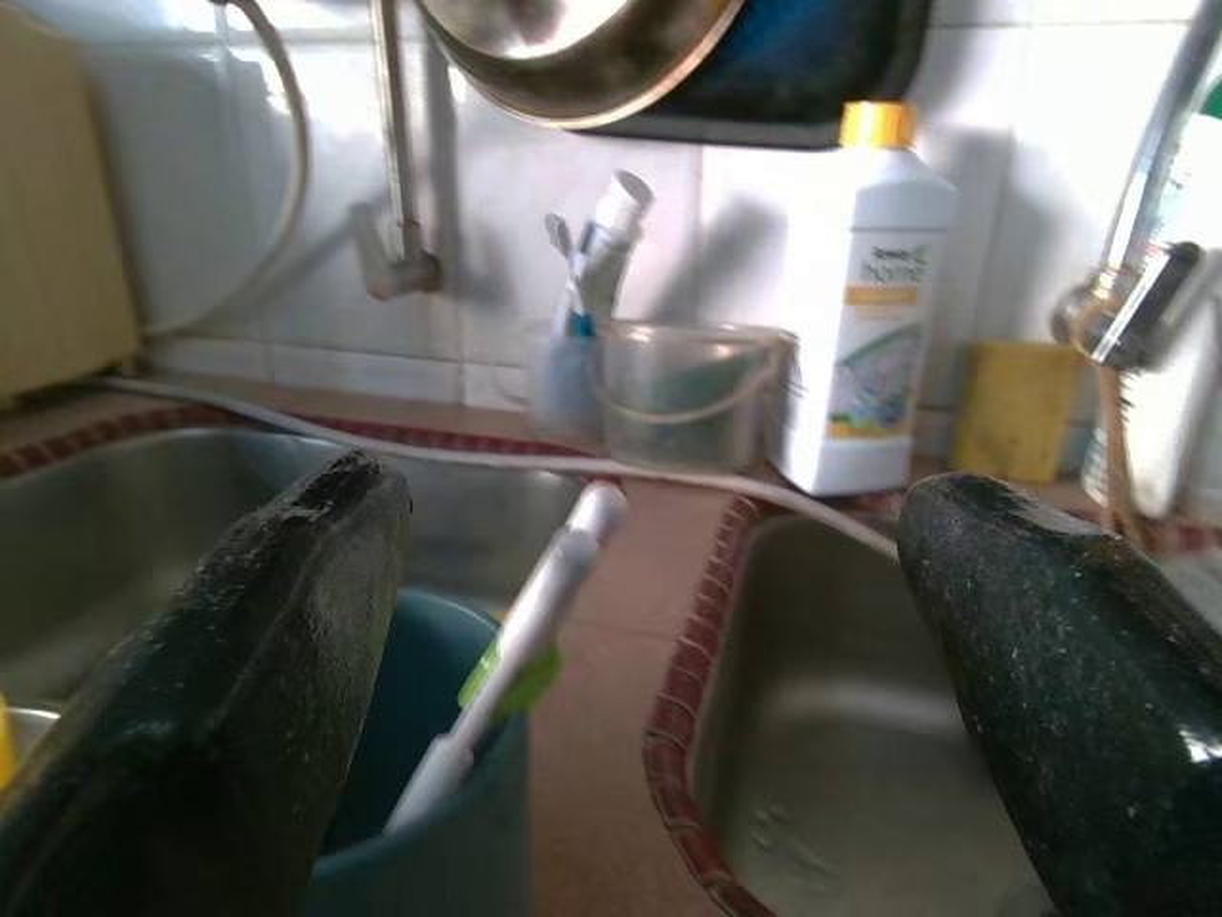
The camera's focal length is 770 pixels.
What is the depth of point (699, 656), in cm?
33.4
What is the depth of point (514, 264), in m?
0.59
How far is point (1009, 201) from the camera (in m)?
0.49
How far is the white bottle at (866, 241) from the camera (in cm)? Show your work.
Physical span ≈ 22.8 cm
Edges: (823, 494), (891, 104)
Apparent span = √((891 − 823)² + (494 − 104)²) = 396 px
Distance = focal length × physical span / apparent span = 770 × 22.8 / 396 = 44.3 cm
